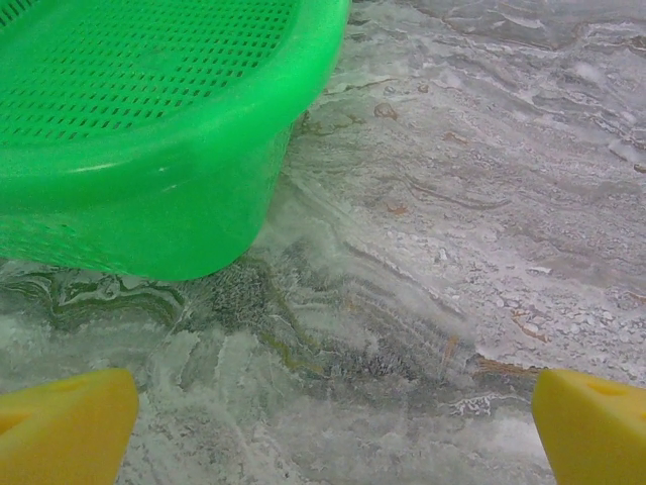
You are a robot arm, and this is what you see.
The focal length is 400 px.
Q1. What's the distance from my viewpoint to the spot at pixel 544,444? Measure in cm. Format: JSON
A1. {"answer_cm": 8.9}

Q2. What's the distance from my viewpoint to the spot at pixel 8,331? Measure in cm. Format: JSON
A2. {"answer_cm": 15.4}

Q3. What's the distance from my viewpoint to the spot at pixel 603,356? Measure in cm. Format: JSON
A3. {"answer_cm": 14.6}

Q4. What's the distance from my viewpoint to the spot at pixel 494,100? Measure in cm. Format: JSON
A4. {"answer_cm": 23.7}

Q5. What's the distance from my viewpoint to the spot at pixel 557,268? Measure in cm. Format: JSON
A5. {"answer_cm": 16.8}

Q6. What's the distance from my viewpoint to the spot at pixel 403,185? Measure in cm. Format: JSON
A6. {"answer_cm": 19.7}

